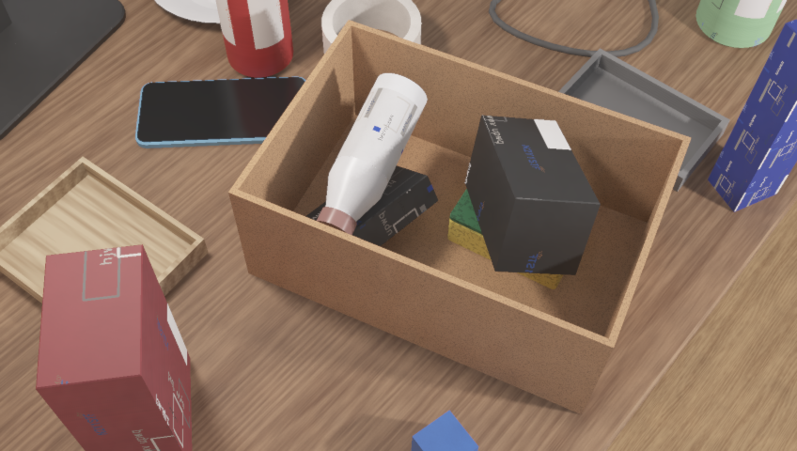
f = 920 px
Is the phone near [212, 111] less than 200 centimeters from the camera? True or false? -> true
Checking: how far is the box near [529, 196] from my camera right now (centimeters)? Round it. -> 65
In this photo, does the surface at [183, 15] lie less than 200 centimeters from the point the shot was taken from? True or false? -> true
Let me know the depth of the bottle near [371, 150]. [centimeters] Round it. -> 72
distance from camera to the surface at [472, 186] (centimeters)? Round it. -> 75
How far does the camera sit from the surface at [414, 208] (centimeters)? Round it. -> 77
